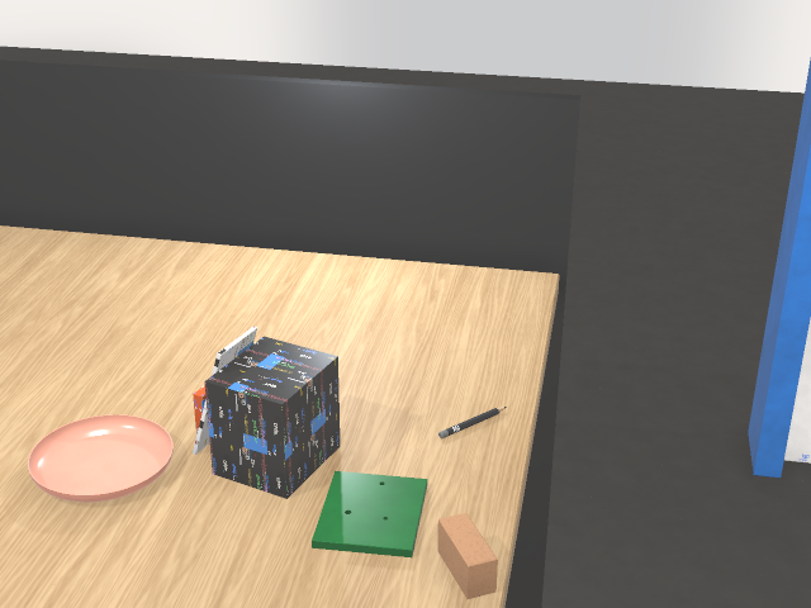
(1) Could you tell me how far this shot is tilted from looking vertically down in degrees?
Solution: 63 deg
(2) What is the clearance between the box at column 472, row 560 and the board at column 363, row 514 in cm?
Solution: 2.2 cm
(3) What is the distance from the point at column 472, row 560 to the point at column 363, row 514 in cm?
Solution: 14.3 cm
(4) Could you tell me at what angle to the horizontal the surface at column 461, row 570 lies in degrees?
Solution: 90 deg
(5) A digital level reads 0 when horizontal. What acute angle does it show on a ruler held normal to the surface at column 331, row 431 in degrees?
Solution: 0 deg
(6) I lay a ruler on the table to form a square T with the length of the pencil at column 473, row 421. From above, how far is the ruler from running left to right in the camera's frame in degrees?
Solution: 52 deg
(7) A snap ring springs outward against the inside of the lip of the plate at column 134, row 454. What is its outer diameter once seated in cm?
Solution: 14.1 cm
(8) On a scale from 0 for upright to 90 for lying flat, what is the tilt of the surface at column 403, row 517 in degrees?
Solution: 90 deg
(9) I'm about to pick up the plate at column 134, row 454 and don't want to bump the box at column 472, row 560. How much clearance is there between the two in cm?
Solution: 29.0 cm
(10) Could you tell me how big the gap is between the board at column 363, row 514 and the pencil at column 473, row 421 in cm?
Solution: 8.4 cm
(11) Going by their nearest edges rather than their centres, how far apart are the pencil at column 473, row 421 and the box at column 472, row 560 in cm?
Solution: 17.4 cm
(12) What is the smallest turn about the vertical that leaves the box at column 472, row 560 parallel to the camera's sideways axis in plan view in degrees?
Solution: 70 deg
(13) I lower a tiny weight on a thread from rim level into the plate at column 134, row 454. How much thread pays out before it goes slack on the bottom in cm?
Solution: 1.6 cm
